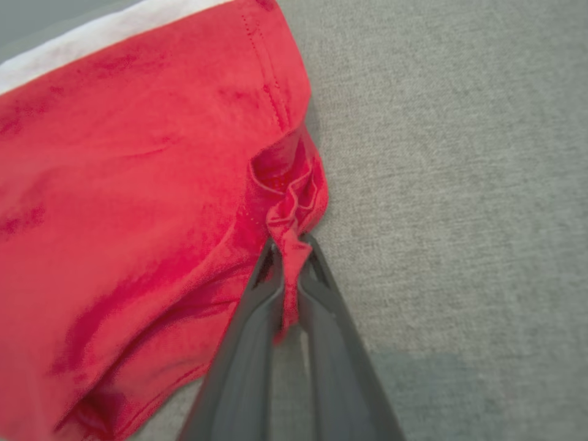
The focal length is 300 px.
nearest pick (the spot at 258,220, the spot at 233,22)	spot at 258,220
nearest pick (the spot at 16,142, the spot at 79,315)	spot at 79,315
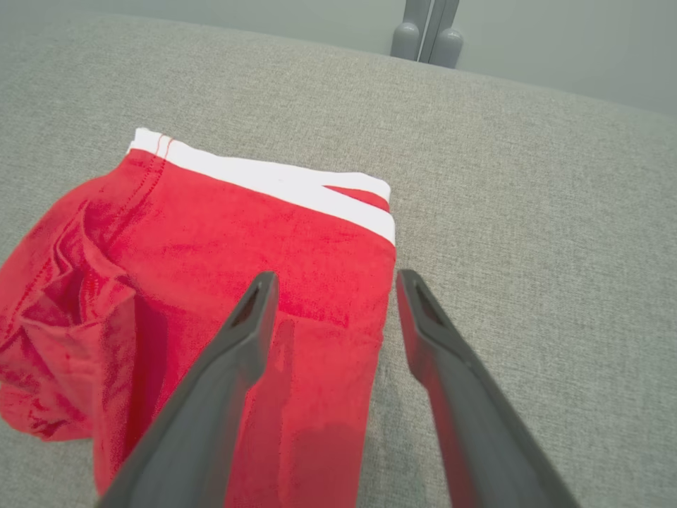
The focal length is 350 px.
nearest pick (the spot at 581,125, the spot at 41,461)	spot at 41,461
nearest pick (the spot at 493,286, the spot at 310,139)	spot at 493,286
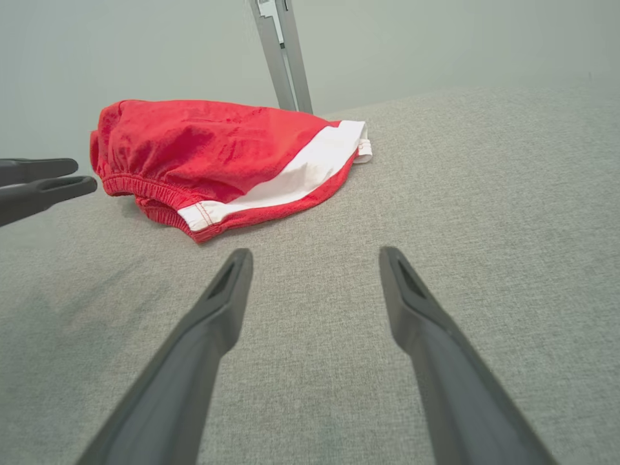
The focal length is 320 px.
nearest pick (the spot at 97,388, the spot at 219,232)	spot at 97,388
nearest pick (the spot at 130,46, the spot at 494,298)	spot at 494,298
